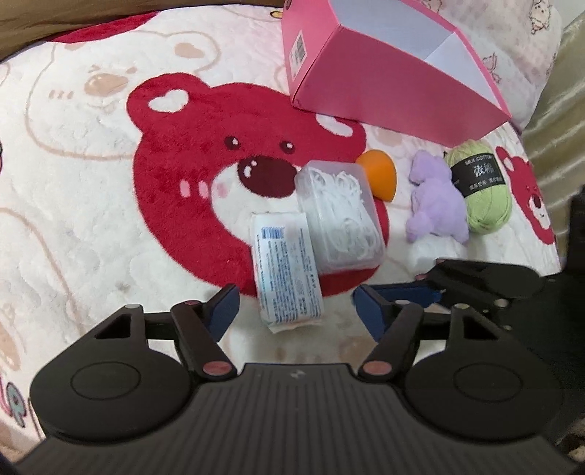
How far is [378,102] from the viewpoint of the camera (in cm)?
24.9

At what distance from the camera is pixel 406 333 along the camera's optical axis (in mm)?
77

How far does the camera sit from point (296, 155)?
237mm

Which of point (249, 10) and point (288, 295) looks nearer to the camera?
point (288, 295)

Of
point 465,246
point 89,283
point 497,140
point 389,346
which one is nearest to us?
point 389,346

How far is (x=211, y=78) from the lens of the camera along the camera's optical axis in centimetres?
23.3

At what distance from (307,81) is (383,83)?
0.236 feet

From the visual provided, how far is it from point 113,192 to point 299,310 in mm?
159

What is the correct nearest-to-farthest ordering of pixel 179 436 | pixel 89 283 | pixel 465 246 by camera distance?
pixel 179 436 < pixel 89 283 < pixel 465 246

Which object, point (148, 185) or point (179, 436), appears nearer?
point (179, 436)

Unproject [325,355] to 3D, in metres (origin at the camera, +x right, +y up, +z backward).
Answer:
(0.022, -0.094, -0.183)

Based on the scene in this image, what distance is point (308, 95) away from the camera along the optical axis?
9.35 inches

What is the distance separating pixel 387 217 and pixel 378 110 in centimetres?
11.5

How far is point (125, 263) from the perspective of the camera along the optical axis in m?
0.161

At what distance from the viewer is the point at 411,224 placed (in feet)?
0.804

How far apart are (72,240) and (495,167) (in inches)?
16.40

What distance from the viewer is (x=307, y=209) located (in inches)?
8.32

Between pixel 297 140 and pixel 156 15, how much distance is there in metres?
0.255

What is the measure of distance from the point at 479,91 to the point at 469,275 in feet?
1.053

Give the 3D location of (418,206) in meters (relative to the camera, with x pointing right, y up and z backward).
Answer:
(0.123, 0.020, -0.254)

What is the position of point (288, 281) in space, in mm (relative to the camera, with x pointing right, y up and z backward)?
(-4, -35, -175)

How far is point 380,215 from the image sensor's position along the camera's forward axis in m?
0.253

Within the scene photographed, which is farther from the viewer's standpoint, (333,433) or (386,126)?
(386,126)
